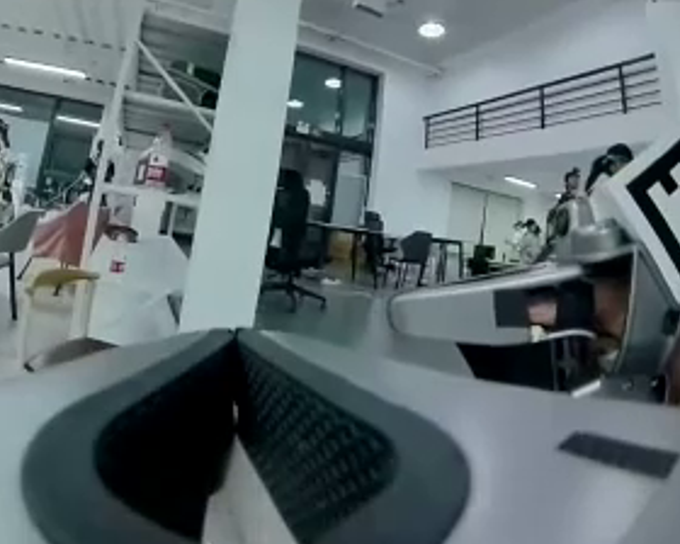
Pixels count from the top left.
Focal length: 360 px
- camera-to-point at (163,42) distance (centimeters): 153
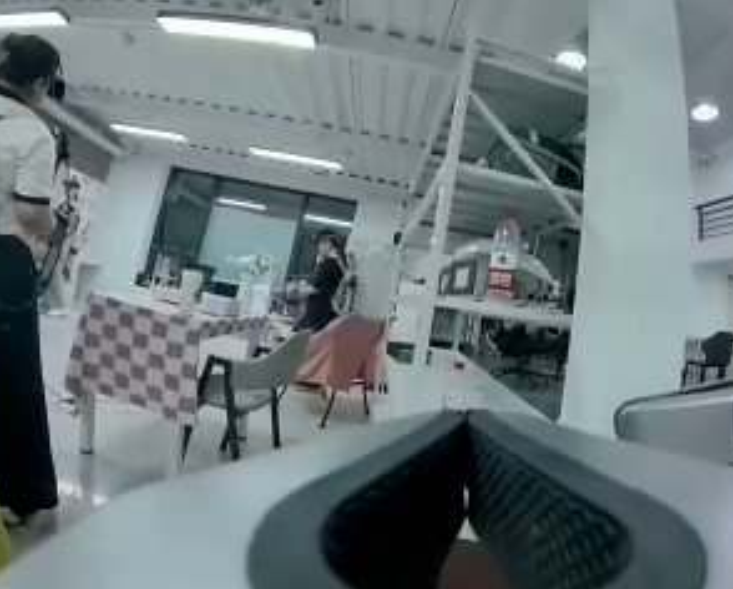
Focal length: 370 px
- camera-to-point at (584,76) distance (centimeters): 107
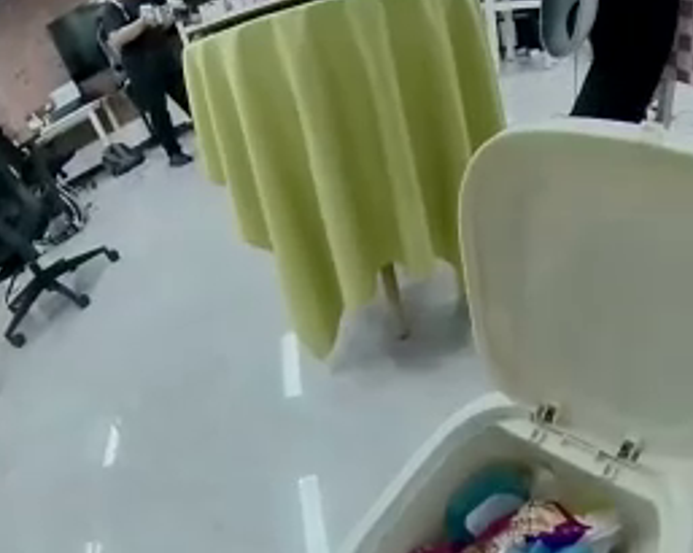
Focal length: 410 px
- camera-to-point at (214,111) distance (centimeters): 77
